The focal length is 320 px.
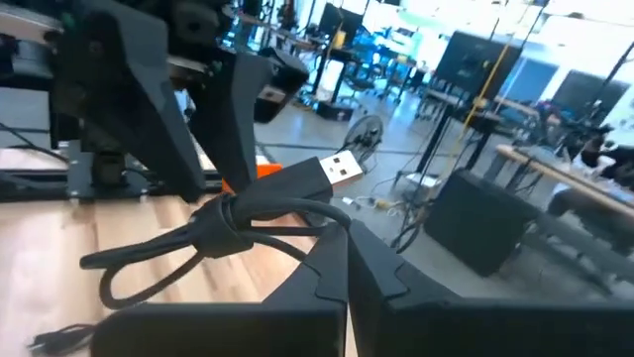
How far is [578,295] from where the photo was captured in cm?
256.3

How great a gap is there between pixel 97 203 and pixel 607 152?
125.03 inches

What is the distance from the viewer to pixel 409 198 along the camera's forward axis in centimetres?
310.4

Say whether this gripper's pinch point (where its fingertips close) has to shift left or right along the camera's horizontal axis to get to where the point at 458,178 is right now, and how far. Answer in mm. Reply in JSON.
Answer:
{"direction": "right", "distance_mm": 1071}

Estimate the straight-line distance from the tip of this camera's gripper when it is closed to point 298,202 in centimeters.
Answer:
2.0

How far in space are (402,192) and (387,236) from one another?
90.2cm

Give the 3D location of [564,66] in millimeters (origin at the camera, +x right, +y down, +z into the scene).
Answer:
(3280, -1489, 4190)

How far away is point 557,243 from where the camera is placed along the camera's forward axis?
263.3 cm

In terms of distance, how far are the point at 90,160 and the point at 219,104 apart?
60.3cm

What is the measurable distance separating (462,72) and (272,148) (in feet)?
6.08

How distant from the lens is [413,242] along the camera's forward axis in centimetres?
250.2

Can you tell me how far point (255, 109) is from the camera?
0.24 meters

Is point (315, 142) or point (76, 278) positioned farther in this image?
point (315, 142)

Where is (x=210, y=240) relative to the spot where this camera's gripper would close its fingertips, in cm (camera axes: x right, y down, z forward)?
(-4.9, 0.4, 1.0)

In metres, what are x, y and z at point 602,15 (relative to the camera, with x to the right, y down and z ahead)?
(3.487, -1.994, 3.875)

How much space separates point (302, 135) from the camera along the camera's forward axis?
3.88 meters

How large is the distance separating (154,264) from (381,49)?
5.52m

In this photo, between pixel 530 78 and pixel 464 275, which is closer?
pixel 464 275

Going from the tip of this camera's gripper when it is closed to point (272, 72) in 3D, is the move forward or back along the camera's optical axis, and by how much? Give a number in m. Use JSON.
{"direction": "forward", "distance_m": 0.079}

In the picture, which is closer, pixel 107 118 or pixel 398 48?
pixel 107 118

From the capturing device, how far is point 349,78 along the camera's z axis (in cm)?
533.4

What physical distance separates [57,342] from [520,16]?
4.83 metres

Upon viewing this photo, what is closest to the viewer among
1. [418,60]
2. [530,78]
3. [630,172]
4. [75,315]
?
[75,315]

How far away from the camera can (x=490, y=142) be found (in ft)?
9.66

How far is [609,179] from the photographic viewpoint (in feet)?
7.71

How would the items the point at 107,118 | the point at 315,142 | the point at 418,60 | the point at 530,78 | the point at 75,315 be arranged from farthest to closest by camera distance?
1. the point at 418,60
2. the point at 530,78
3. the point at 315,142
4. the point at 75,315
5. the point at 107,118

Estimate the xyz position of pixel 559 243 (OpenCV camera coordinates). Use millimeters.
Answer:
(2019, 519, 2632)
